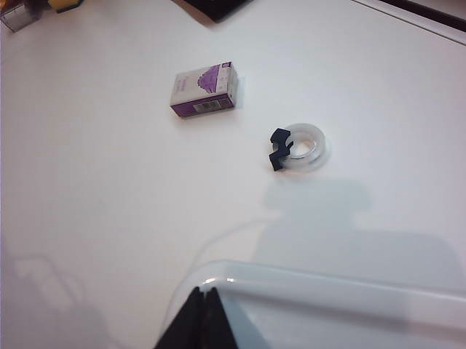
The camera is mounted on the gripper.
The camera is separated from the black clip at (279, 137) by 318 millimeters.
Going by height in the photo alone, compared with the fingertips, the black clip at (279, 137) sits higher.
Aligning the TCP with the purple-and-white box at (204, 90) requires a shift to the left.
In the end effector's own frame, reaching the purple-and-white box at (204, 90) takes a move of 35 millimeters left, 36 millimeters down and 313 millimeters forward.
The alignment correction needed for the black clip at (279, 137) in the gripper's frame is 45 millimeters right and 55 millimeters down.
